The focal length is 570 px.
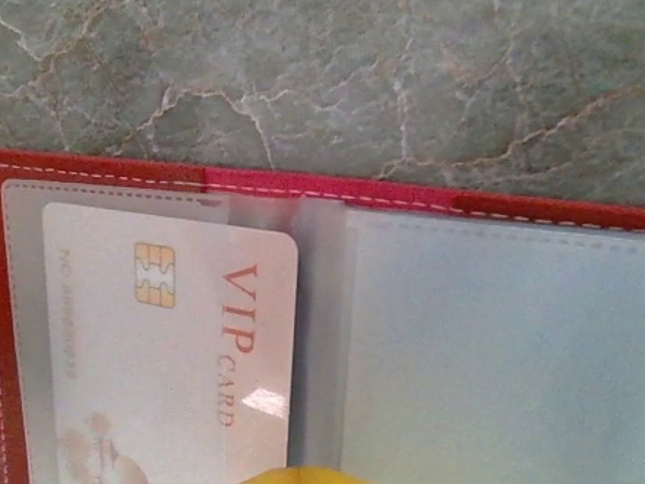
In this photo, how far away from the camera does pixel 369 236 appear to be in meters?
0.096

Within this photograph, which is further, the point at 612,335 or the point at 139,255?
the point at 139,255

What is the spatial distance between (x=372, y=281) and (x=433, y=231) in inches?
0.52

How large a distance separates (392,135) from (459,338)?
1.36 inches

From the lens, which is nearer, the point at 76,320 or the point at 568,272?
the point at 568,272

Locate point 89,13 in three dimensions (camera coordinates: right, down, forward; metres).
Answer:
(-0.043, -0.042, 0.106)

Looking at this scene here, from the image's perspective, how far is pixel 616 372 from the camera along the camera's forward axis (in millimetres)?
87

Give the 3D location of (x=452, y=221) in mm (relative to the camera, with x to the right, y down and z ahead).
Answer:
(20, -3, 91)

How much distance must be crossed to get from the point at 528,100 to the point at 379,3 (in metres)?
0.027

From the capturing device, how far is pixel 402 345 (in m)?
0.097

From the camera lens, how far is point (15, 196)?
119 millimetres

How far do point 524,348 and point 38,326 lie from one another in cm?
10.0

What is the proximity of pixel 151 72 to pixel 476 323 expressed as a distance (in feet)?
0.236

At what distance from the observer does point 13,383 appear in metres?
0.130

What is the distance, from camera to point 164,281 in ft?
0.354

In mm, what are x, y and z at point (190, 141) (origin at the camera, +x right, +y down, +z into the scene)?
(-24, -18, 104)

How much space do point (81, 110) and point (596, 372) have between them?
10.3cm

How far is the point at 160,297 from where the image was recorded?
0.109m

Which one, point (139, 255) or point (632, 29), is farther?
point (139, 255)

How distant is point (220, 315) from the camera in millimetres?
105

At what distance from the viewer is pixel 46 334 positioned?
0.122 metres
